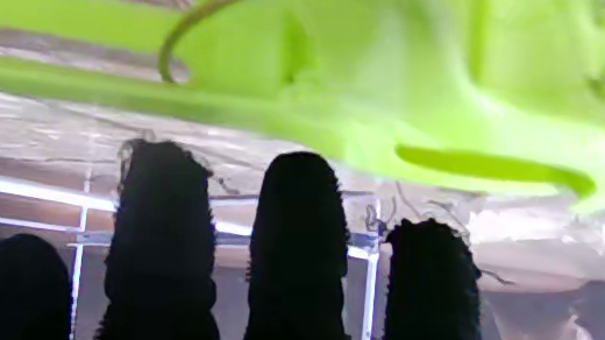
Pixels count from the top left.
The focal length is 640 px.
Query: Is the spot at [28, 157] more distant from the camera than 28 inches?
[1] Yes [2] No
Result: 2
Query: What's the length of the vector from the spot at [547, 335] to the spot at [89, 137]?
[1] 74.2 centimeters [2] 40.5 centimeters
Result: 1
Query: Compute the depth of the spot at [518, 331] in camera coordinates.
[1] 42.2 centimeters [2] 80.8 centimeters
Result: 2
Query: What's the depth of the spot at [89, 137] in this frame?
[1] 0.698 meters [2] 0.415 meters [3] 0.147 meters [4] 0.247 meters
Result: 4
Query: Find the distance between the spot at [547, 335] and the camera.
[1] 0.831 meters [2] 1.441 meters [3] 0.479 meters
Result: 1
